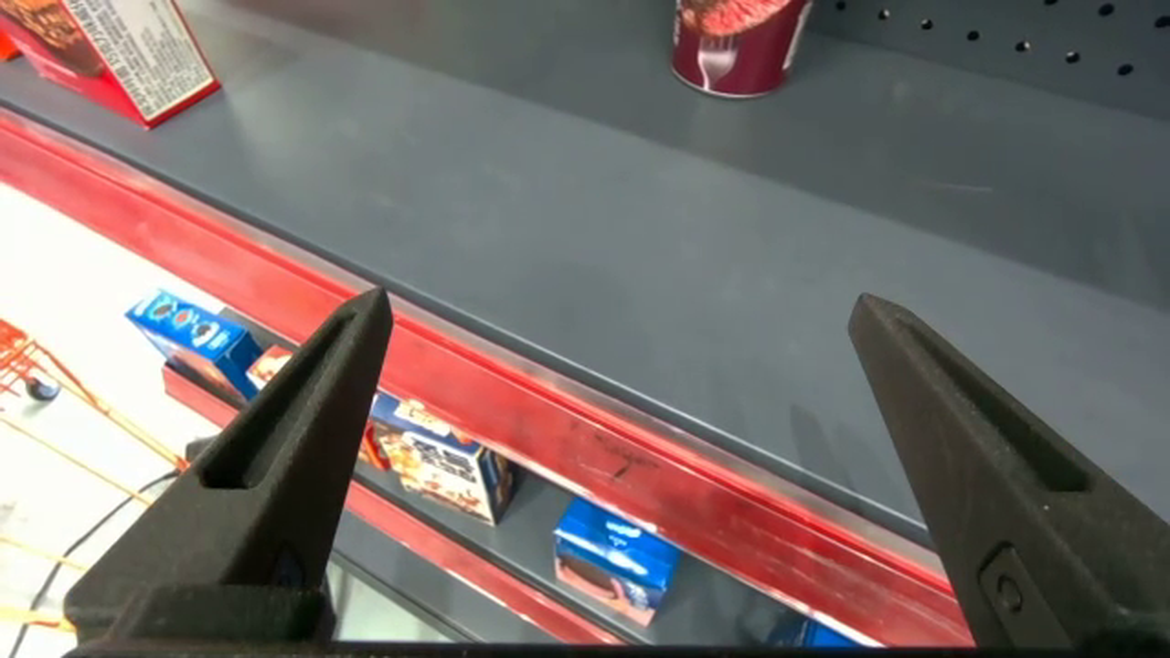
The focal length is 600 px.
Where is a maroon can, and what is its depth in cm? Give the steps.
Location: (737, 35)
Edges: (675, 49), (796, 49)
Span in the image = 796 - 675 = 121 px
Real span ~ 6.8 cm
Distance = focal length * real span / span in the image = 600 * 6.8 / 121 = 33.7 cm
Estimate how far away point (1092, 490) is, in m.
0.075
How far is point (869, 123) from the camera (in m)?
0.348
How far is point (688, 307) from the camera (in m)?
0.266
